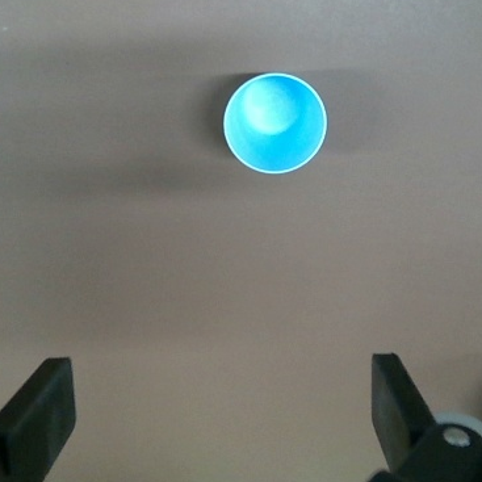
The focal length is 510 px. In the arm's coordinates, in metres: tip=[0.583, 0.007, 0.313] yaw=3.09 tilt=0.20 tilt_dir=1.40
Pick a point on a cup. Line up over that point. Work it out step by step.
Cup: at (276, 118)
Where the gripper would land: (249, 147)
Error right in the image ≈ 0.023 m
Error up in the image ≈ 0.018 m
Image right, in the arm's axes = (cos(yaw), sin(yaw)) = (cos(3.09), sin(3.09)) = (-0.999, 0.052)
Image up, in the arm's axes = (-sin(yaw), cos(yaw)) = (-0.052, -0.999)
Move = error right × image right + error up × image up = 0.023 × (-0.999, 0.052) + 0.018 × (-0.052, -0.999) = (-0.024, -0.017) m
New position = tip + move = (0.583, 0.007) + (-0.024, -0.017) = (0.559, -0.010) m
Distance to move = √((-0.024)² + (-0.017)²) = 0.029 m
Lined up before moving (within 0.02 m)? 0.029 ≥ 0.02, so no
